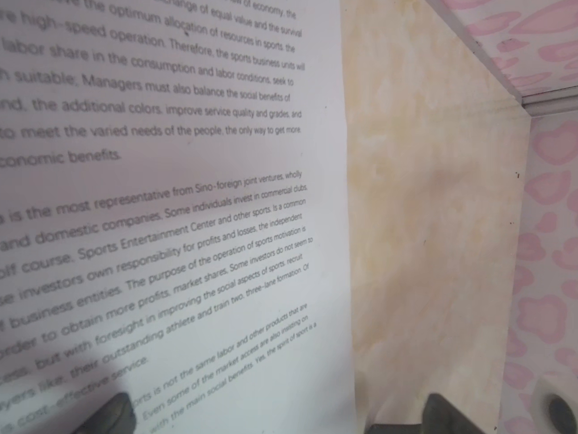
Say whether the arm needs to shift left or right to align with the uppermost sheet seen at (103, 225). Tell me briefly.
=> left
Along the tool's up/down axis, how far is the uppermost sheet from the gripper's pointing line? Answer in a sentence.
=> Moving 0.051 m up aligns it.
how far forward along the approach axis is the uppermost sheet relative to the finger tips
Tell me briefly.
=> 0.022 m.
